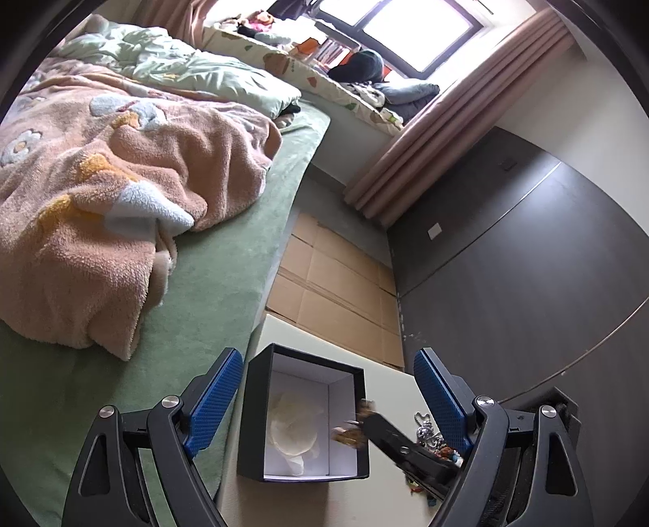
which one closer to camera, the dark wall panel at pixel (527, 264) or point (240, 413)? point (240, 413)
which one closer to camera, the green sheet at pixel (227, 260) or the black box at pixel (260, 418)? black box
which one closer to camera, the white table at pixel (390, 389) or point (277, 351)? point (277, 351)
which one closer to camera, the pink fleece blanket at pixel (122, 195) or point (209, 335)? pink fleece blanket at pixel (122, 195)
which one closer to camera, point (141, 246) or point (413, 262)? point (141, 246)
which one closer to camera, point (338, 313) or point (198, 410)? point (198, 410)
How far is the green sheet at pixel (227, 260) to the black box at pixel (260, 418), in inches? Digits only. 7.8
